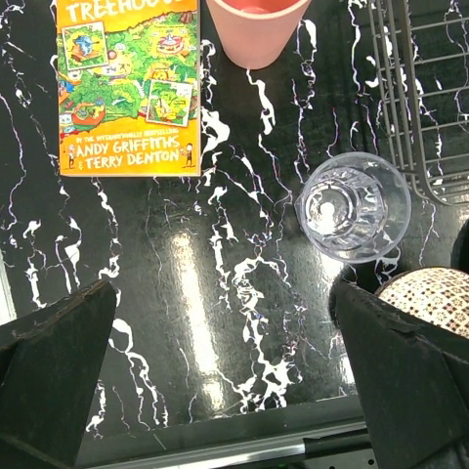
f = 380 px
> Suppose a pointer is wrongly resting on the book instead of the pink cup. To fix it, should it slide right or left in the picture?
right
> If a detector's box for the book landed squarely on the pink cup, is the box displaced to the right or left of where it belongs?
right
